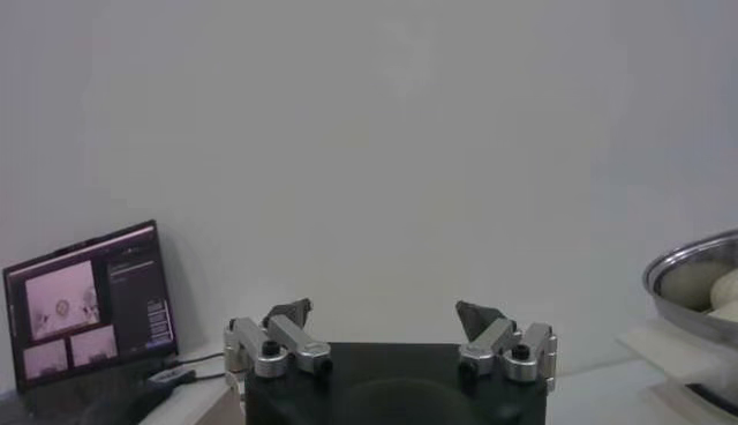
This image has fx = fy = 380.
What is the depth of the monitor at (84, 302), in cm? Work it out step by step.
True size ≈ 22.9 cm
Edges: (71, 247), (102, 369)
Size in pixels = √((102 - 71)² + (369 - 247)²) = 126 px
Depth = focal length × true size / size in pixels = 380 × 22.9 / 126 = 69.1 cm
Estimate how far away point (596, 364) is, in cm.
61.5
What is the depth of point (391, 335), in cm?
65.6
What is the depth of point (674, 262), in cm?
39.5
